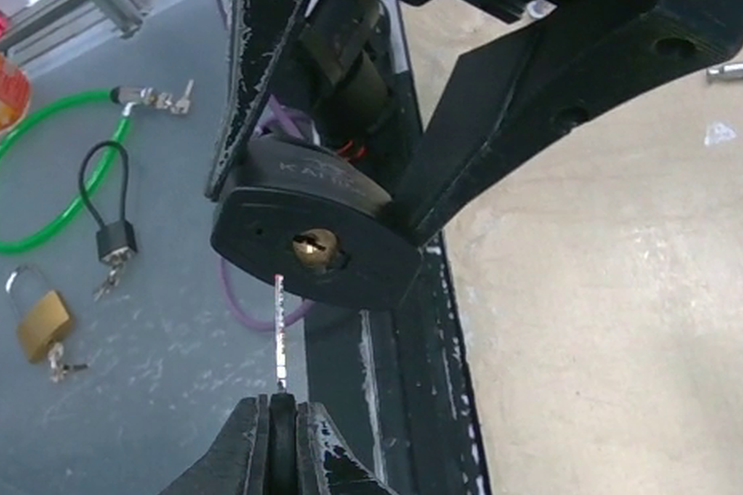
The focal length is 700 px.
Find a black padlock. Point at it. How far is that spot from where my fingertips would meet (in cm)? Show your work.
Where the fingertips would meet: at (287, 419), depth ≈ 14.8 cm
Black padlock: at (300, 226), depth ≈ 18.5 cm
Ahead = object depth - fingertip depth = 18.5 - 14.8 = 3.7 cm
Right of the fingertips ≈ 0.3 cm
Down from the fingertips ≈ -4.5 cm
Total distance = √(ahead² + right² + down²) = √(3.7² + 0.3² + (-4.5)²) = 5.8 cm
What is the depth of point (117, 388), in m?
0.582
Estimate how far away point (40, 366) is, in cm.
64.0
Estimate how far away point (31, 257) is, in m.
0.707
